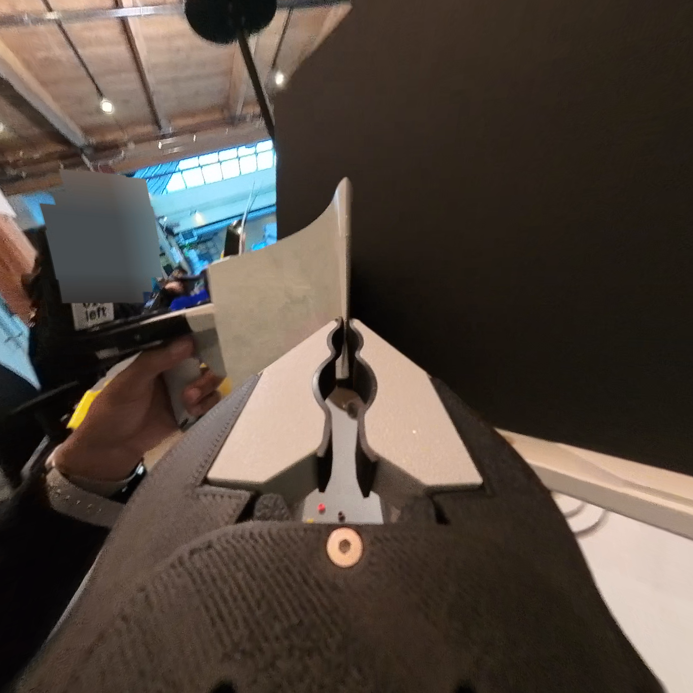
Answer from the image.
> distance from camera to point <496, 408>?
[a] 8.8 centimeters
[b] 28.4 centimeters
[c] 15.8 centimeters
[c]
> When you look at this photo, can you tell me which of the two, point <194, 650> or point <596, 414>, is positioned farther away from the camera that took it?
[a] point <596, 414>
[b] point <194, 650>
[a]
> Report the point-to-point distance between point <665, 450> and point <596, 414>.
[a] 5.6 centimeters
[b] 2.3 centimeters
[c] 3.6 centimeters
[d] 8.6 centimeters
[b]
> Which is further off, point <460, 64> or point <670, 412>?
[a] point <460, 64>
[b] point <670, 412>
[a]
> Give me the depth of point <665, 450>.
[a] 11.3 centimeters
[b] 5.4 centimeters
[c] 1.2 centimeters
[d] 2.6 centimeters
[a]
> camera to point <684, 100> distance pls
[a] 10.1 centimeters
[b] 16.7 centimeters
[a]
